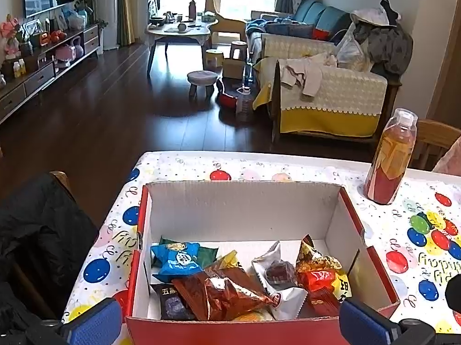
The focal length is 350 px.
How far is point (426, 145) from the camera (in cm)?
101.2
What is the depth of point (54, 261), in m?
0.56
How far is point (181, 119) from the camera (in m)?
2.48
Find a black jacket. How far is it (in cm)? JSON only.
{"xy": [41, 234], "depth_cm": 54.3}
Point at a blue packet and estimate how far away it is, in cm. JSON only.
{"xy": [179, 261], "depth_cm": 41.8}
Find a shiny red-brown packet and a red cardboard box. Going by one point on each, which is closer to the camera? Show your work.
Shiny red-brown packet: at (217, 295), depth ≈ 37.3 cm
Red cardboard box: at (240, 216), depth ≈ 49.3 cm
Compare the depths: 37.3 < 49.3
Closer: shiny red-brown packet
